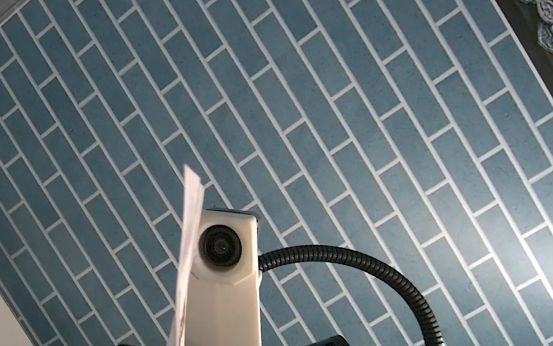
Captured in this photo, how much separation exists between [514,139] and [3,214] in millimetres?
797

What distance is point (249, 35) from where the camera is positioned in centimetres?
61.6

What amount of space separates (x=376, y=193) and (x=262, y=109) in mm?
208

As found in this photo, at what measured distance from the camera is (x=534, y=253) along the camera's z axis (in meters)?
0.684

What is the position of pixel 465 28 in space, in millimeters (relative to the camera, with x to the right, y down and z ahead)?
(251, -188, 664)

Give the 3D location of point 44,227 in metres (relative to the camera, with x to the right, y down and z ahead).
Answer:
(-0.385, 0.085, 0.566)

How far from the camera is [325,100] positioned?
0.635 metres

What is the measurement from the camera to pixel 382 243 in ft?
2.136

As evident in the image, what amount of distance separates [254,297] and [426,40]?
1.872 feet

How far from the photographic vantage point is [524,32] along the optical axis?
0.671m

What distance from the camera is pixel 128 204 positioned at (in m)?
0.590

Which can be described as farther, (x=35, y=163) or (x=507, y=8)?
(x=507, y=8)

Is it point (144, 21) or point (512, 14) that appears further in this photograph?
point (512, 14)

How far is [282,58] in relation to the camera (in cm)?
62.4

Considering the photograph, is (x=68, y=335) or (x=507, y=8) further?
(x=507, y=8)

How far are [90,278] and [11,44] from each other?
38.6 centimetres

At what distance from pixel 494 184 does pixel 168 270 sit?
0.499 m

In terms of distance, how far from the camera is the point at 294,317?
0.636 m

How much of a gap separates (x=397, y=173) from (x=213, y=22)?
1.155 feet

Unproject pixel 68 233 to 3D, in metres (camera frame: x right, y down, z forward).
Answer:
(-0.345, 0.093, 0.573)

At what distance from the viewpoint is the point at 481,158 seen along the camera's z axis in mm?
670
